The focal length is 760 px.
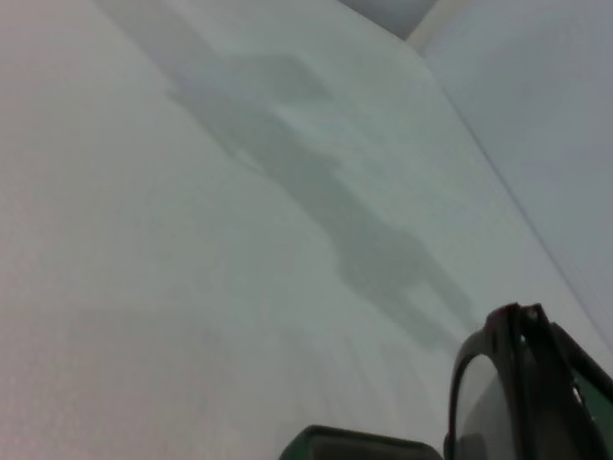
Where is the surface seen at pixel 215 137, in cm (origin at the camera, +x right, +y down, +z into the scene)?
(-4.4, -4.5, 37.0)

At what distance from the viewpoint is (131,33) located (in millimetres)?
388

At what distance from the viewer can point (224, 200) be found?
0.330 meters

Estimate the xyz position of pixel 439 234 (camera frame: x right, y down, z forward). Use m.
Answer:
(0.080, 0.003, 0.456)

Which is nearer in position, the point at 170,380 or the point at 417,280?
the point at 170,380

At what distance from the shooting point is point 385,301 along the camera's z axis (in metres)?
0.354

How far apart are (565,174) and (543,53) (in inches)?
4.31

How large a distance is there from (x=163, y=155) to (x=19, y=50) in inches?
2.74

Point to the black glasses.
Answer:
(548,425)

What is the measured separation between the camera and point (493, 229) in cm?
52.3

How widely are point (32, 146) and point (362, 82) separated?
0.349 metres

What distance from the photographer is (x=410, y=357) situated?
33.2 centimetres

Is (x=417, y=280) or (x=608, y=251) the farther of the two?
(x=608, y=251)

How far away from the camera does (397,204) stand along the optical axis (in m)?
0.453

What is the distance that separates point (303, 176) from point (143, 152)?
4.18 inches

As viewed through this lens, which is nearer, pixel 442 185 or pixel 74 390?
pixel 74 390

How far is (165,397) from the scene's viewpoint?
22.9cm

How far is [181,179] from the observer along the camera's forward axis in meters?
0.322
